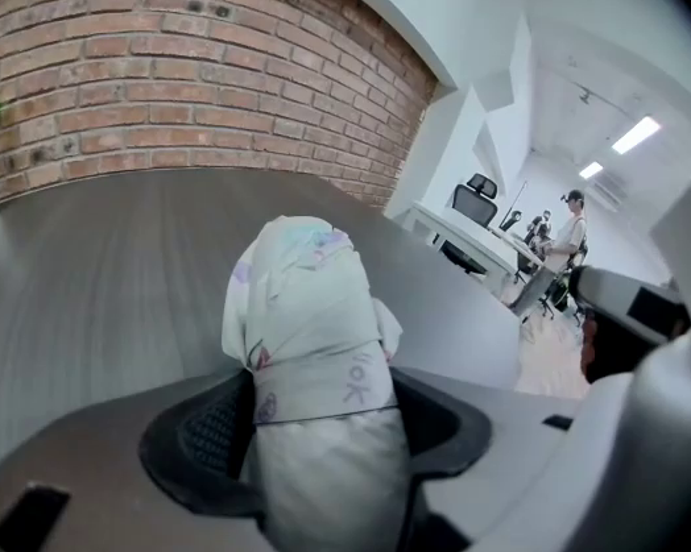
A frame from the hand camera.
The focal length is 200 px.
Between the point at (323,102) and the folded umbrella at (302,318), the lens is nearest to the folded umbrella at (302,318).
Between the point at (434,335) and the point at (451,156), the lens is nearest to the point at (434,335).
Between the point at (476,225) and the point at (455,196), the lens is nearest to the point at (476,225).
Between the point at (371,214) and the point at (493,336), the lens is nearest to the point at (493,336).
